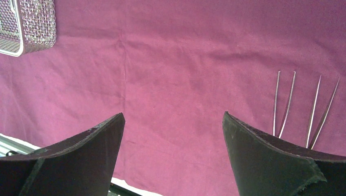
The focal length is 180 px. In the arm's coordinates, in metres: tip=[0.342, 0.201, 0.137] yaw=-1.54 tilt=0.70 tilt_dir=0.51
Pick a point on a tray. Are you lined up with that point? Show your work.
Tray: at (32, 28)
Spot straight below the gripper: (203, 87)
Offset right in the image: about -0.271 m
Offset up in the image: about 0.087 m
Image right, in the arm's axes = (cos(yaw), sin(yaw)) = (cos(-1.54), sin(-1.54)) = (0.031, -1.000)
Image up, in the arm's axes = (-sin(yaw), cos(yaw)) = (1.000, 0.031)
Move = offset right * image right + offset up * image up = -0.271 * (0.031, -1.000) + 0.087 * (1.000, 0.031) = (0.079, 0.274) m
Goal = tip + move = (0.342, 0.201) + (0.079, 0.274) = (0.421, 0.475) m
Distance to move = sqrt(0.079^2 + 0.274^2) = 0.285 m
Lined up (within 0.02 m)? 0.285 >= 0.02, so no
